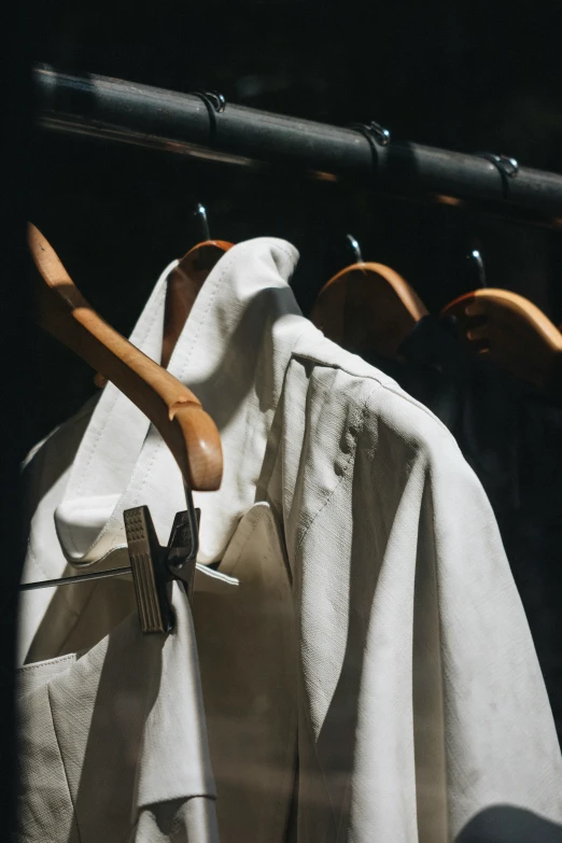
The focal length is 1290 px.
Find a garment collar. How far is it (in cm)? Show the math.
Pixel: (223, 383)
Endpoints: (87, 564), (291, 248)
Size in the image = √((291 − 87)² + (564 − 248)²) = 376 px
Actual size ≈ 30.6 cm
Depth = focal length × actual size / size in the image = 1290 × 30.6 / 376 = 105.0 cm
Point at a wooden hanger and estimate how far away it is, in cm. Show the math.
Pixel: (129, 369)
Endpoints: (28, 229), (220, 483)
Size in the image = √((220 − 28)² + (483 − 229)²) = 318 px
Actual size ≈ 22.4 cm
Depth = focal length × actual size / size in the image = 1290 × 22.4 / 318 = 90.9 cm
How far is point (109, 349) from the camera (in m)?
0.929
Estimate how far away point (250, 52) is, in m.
1.227
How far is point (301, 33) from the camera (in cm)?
124.3
